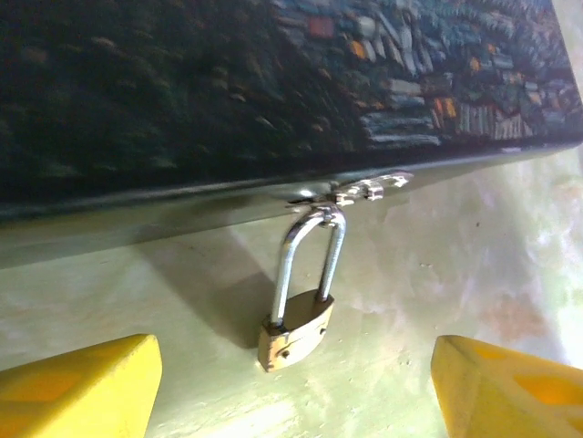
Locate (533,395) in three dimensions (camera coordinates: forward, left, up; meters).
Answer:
(0.063, -0.043, -0.031)

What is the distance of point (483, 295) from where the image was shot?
0.231m

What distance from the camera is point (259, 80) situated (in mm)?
63

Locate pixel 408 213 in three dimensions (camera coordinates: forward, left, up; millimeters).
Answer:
(207, -68, 3)

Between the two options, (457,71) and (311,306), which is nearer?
(457,71)

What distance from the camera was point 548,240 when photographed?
29.2 centimetres

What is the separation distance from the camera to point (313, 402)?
0.503 feet

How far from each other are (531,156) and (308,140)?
0.100 meters

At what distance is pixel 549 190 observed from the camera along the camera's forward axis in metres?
0.309

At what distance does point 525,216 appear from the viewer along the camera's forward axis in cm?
27.8

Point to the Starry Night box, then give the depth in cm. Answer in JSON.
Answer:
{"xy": [228, 91], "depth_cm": 6.0}

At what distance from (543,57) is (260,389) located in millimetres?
165

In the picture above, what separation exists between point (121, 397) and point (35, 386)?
16 mm

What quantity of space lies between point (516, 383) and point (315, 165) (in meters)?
0.055

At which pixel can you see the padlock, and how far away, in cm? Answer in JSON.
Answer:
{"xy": [296, 328], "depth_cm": 12.6}

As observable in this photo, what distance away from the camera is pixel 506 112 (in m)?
0.109

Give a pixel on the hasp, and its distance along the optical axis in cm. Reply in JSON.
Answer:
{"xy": [355, 191], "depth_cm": 8.3}

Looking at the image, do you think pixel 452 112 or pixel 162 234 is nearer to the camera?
pixel 452 112

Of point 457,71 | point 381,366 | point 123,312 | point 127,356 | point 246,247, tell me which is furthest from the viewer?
point 381,366

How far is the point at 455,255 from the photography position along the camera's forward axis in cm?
22.3
